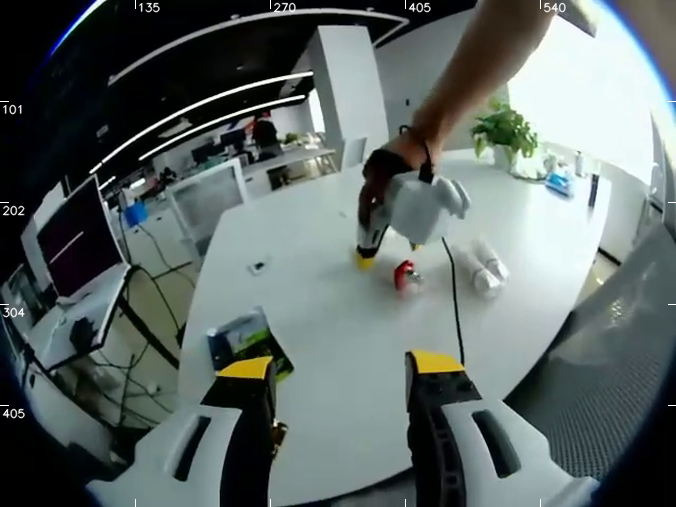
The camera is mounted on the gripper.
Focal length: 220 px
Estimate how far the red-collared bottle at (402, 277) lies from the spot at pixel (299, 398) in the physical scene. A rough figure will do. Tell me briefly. Looks like 23 cm.
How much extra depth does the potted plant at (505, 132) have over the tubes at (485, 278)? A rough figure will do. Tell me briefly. My estimate is 43 cm.
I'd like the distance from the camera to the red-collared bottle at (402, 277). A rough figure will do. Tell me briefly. Roughly 34 cm from the viewpoint.
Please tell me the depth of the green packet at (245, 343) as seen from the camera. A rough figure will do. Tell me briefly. Around 30 cm.
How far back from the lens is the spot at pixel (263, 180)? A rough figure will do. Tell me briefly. Roughly 223 cm.
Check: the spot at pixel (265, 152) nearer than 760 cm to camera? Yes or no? yes
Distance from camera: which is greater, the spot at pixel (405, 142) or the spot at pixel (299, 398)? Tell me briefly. The spot at pixel (405, 142) sits farther back.
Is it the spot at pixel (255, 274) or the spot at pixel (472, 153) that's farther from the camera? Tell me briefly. That's the spot at pixel (472, 153).
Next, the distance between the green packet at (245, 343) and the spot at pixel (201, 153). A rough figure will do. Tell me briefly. approx 569 cm
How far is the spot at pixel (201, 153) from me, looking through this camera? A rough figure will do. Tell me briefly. It's roughly 423 cm from the lens.
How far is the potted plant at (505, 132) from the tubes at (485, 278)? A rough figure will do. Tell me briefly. It's about 92 cm.
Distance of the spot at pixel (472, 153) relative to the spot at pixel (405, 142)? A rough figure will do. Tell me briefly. About 138 cm.
